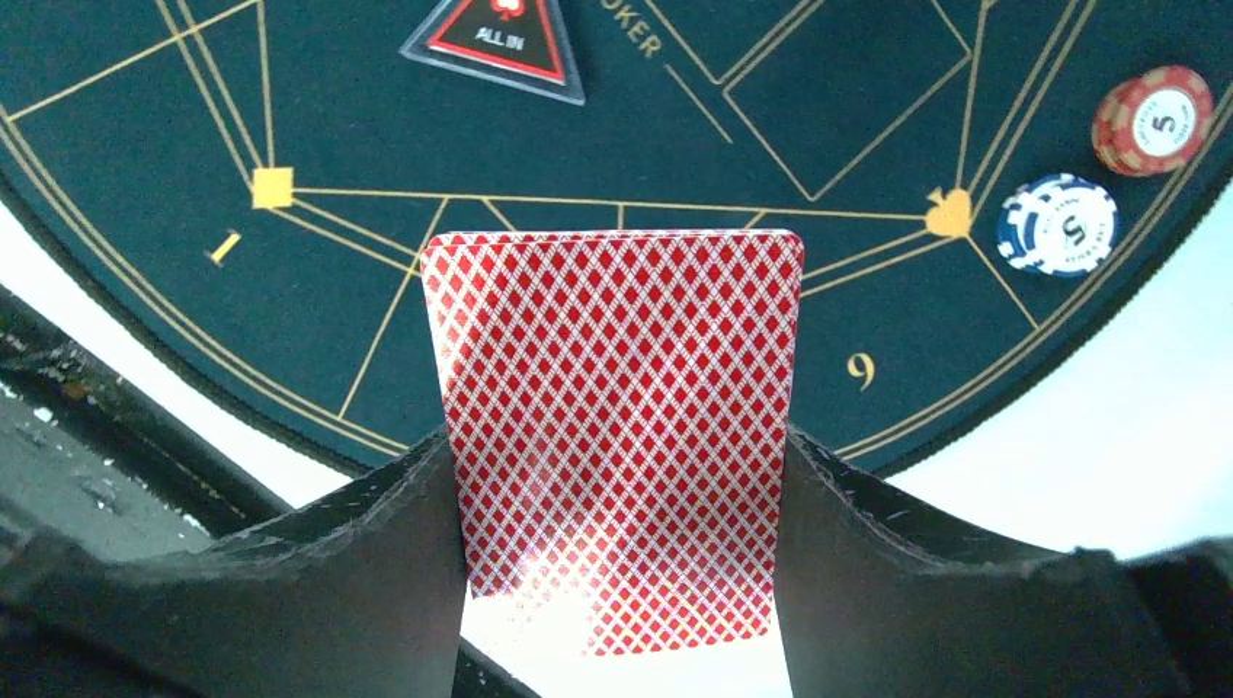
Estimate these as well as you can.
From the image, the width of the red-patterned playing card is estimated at 0.062 metres.
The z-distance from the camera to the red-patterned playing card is 0.108 metres.
